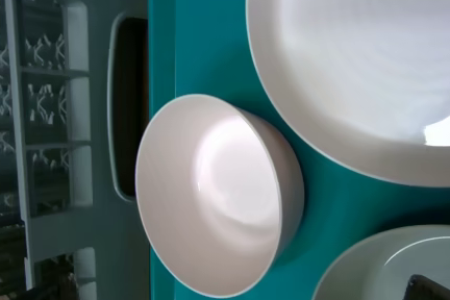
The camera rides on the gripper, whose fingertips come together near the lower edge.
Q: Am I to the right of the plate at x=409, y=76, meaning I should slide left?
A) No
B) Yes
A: A)
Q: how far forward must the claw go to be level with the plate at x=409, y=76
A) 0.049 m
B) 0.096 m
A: B)
